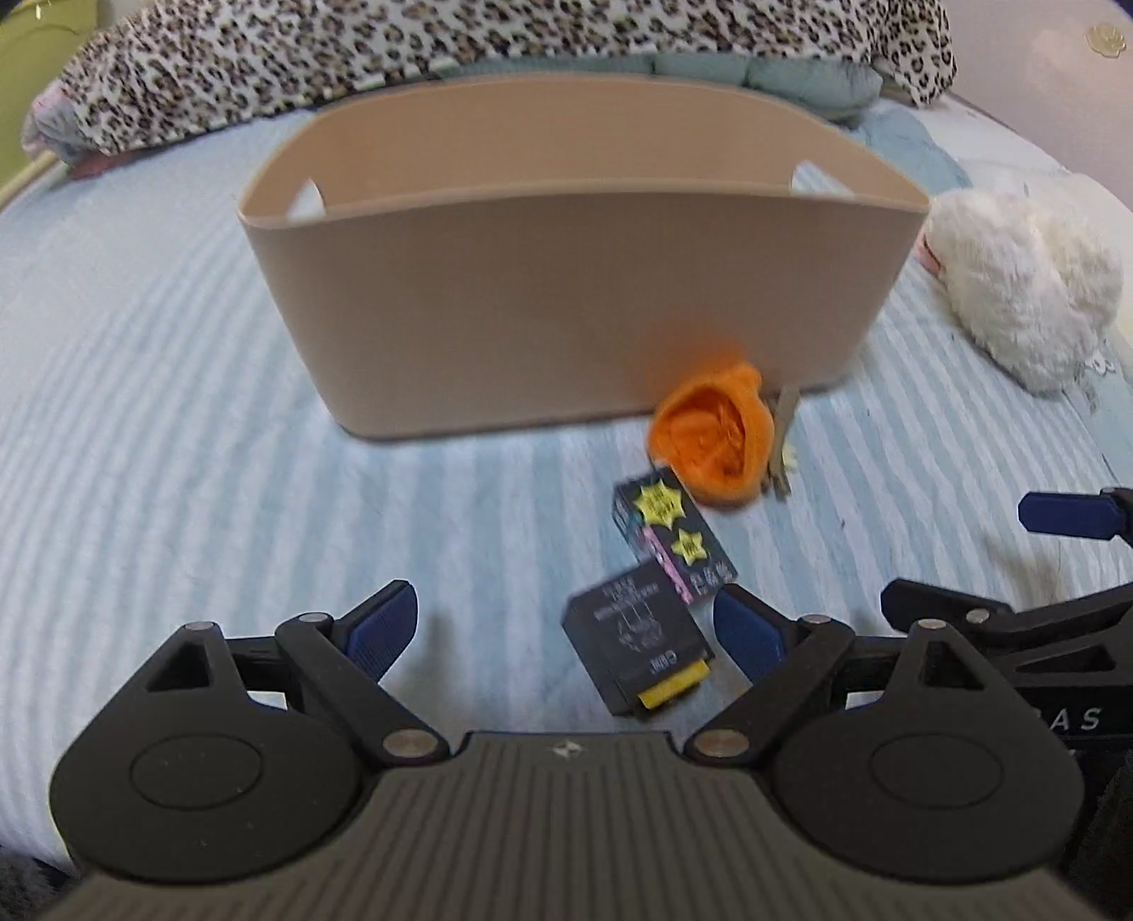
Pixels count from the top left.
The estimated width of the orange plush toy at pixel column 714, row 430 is 5.2 centimetres.
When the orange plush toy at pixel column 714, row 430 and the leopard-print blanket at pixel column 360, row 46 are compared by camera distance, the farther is the leopard-print blanket.
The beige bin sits 15.5 centimetres from the camera.
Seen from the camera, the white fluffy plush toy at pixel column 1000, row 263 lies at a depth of 23.9 centimetres.
